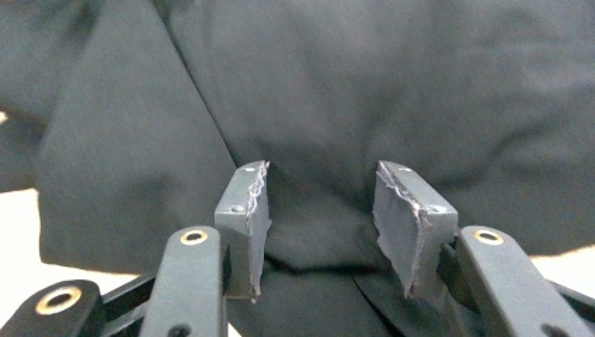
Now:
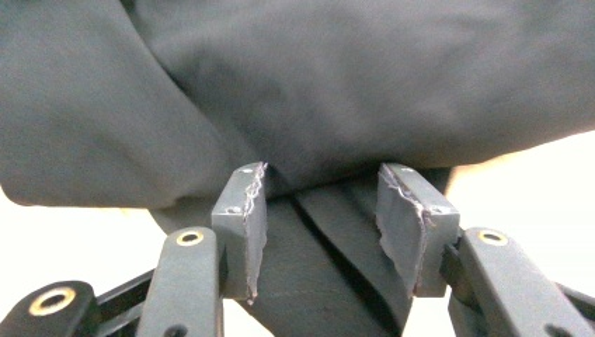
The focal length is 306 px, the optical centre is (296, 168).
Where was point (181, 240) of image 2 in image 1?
on the gripper
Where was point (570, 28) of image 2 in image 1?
out of view
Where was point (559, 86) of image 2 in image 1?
out of view
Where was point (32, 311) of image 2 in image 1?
on the gripper
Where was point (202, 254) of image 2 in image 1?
on the gripper
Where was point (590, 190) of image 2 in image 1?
out of view
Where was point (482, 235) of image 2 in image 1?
on the gripper
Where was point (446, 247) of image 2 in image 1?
on the gripper
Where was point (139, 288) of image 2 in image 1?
on the gripper
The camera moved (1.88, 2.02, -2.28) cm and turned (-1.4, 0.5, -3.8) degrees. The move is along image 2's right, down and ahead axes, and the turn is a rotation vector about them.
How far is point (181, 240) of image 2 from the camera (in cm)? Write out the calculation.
Same point in image 1: it moves with the camera, so can't triangulate
Depth ≈ 6.8 cm
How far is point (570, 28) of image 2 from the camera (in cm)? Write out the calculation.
Same point in image 1: out of view, so can't triangulate
Depth ≈ 10.8 cm
